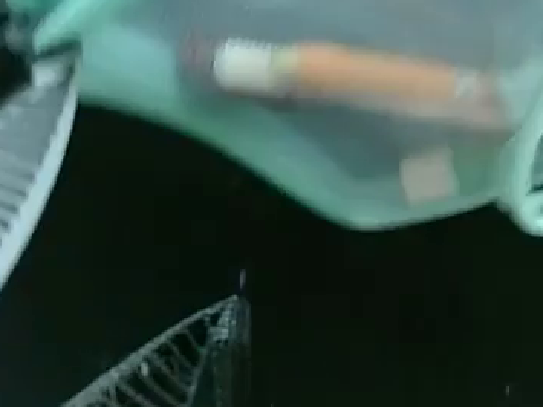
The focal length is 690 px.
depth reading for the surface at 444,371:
310 mm
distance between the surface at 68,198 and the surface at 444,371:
199 mm
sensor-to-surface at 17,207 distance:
146 mm
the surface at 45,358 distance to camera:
334 mm
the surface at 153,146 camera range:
344 mm
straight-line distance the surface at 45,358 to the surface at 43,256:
50 mm
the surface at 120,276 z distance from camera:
338 mm
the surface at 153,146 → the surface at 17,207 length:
200 mm
